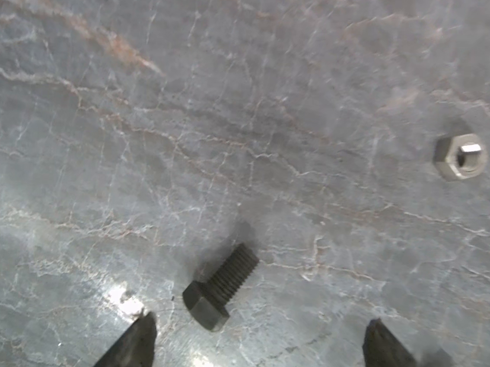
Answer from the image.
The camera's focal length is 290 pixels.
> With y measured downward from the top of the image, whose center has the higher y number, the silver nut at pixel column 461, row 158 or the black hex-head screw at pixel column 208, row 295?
the black hex-head screw
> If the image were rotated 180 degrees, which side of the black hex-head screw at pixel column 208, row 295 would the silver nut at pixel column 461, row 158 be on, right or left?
left
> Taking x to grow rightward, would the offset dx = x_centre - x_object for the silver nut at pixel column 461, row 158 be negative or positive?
negative
